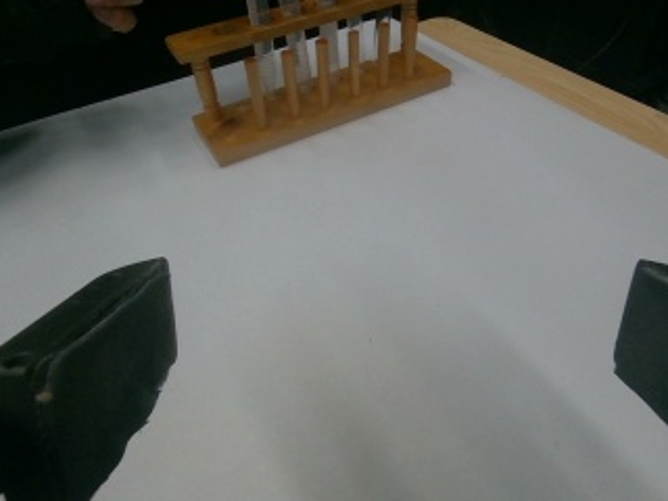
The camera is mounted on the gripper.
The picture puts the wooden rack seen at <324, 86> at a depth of fifteen inches.
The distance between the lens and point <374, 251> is twelve inches.
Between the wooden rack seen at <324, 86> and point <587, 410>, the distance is twelve inches.
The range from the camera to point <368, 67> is seventeen inches.
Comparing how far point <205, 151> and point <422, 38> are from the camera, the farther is point <422, 38>.
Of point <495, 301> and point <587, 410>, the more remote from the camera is point <495, 301>.
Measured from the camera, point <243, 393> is nine inches away.
